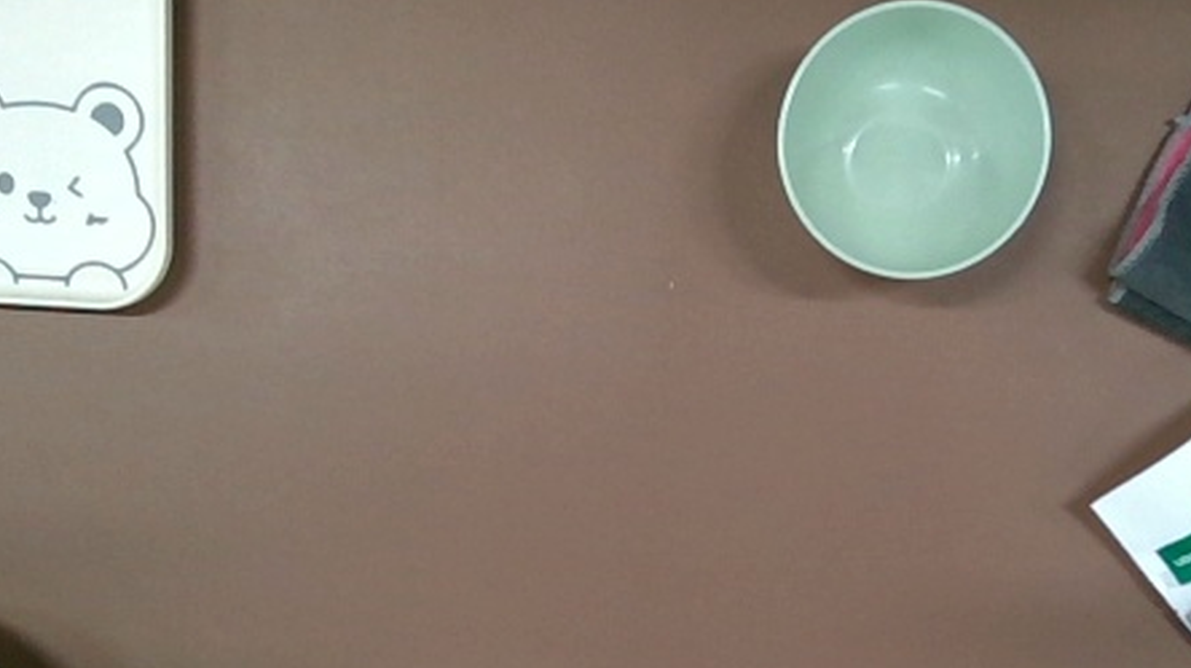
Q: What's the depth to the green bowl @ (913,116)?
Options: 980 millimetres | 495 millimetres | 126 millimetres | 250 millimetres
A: 495 millimetres
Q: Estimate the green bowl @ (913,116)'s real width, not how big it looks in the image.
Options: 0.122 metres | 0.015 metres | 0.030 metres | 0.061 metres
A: 0.122 metres
